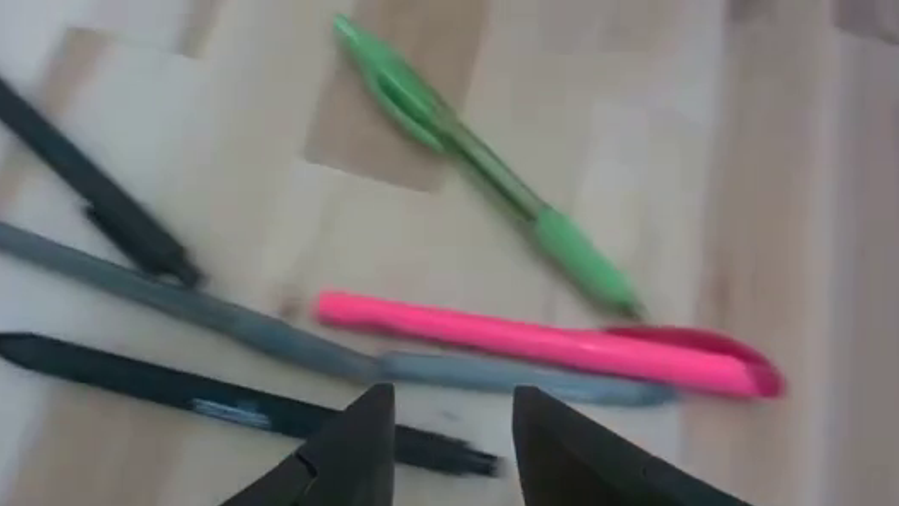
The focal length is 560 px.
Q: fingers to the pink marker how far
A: I'd put it at 5.8cm.
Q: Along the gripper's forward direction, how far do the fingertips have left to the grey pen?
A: Roughly 5.1cm ahead of the tips.
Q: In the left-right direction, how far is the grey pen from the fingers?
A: About 7.8cm left.
